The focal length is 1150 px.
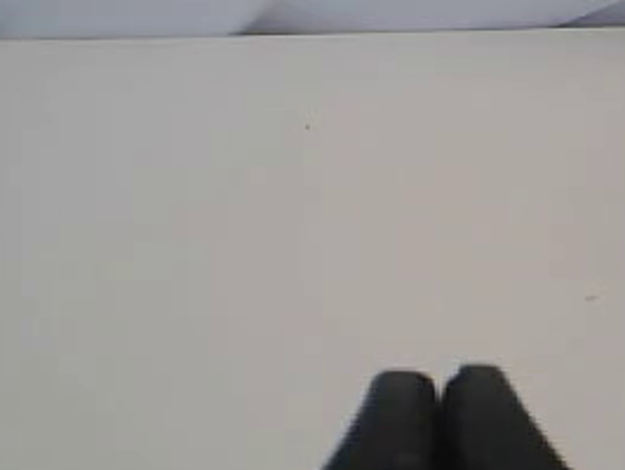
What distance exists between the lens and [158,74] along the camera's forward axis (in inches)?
25.75

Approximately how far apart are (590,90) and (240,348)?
26.8 cm

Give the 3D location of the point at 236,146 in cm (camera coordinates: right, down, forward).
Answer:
(-3.7, -4.4, 57.7)

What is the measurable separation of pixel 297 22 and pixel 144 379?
314mm

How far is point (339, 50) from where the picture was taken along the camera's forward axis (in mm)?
667

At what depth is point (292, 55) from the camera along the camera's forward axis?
0.665m

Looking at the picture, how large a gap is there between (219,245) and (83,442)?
123 mm

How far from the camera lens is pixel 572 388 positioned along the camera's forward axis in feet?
1.331

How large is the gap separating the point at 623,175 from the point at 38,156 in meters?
0.283

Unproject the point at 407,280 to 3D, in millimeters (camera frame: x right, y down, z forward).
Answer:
(39, 19, 468)

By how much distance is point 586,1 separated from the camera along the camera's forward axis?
670 millimetres

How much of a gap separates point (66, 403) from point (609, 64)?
0.360 metres

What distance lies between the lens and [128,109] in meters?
0.619

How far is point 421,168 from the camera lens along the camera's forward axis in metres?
0.546

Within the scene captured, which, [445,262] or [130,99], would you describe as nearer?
[445,262]

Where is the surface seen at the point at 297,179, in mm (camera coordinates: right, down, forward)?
(-7, -26, 544)

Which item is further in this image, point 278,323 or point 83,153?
point 83,153

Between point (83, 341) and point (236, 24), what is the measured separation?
0.950 ft

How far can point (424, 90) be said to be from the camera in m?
0.617

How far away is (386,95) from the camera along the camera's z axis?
614mm

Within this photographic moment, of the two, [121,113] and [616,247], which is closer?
[616,247]
